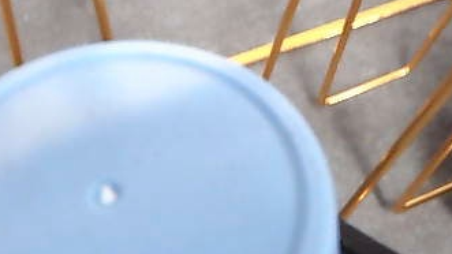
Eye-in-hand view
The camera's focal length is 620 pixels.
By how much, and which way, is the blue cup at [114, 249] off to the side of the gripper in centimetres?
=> left by 0.4 centimetres
